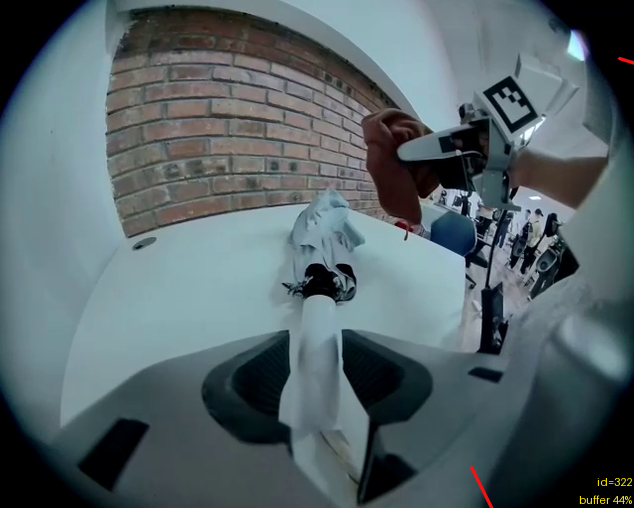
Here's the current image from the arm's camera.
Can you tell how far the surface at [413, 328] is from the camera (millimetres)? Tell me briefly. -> 157 millimeters or so.
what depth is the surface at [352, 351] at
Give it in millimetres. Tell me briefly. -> Roughly 90 millimeters.
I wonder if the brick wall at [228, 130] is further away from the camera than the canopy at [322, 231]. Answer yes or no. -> yes
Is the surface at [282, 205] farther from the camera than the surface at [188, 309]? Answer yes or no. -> yes
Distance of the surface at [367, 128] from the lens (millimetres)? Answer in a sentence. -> It's 180 millimeters away.
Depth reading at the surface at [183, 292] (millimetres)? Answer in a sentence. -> Its depth is about 164 millimeters.
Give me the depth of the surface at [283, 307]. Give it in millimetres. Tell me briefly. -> Around 172 millimeters.
